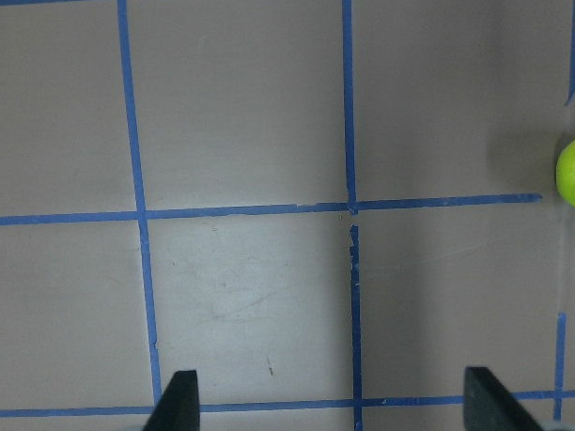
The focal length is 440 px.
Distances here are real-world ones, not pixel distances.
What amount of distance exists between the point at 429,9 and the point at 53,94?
415 millimetres

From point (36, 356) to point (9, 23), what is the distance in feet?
1.240

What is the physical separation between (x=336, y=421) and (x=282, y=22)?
18.23 inches

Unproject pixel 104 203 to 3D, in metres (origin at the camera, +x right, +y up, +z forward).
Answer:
(-0.206, 0.014, 0.496)

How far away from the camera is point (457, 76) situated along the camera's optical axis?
46.7cm

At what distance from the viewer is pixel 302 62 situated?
47.0 centimetres

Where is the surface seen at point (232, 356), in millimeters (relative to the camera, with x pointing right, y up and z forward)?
(-65, -167, 516)

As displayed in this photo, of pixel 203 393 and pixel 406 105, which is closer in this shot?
pixel 406 105

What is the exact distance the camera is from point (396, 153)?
48.0cm

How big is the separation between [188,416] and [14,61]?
19.37 inches

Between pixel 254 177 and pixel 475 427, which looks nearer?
pixel 475 427

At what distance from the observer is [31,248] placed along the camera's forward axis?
19.88 inches

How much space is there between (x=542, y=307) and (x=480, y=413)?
0.440 meters

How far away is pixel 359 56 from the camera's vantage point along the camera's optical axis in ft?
1.533

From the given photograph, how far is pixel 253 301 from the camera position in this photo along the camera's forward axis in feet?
1.663

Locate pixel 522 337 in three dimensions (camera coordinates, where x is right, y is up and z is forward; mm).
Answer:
(276, -143, 503)

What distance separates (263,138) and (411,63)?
17.7cm

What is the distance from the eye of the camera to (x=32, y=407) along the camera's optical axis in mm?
532

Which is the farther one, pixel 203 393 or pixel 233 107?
pixel 203 393

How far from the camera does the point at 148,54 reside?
1.552 ft

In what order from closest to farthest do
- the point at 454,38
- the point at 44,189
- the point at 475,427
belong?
1. the point at 475,427
2. the point at 454,38
3. the point at 44,189

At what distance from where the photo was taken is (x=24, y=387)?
529 mm

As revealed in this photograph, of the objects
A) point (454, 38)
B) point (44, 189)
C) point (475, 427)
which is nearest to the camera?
point (475, 427)
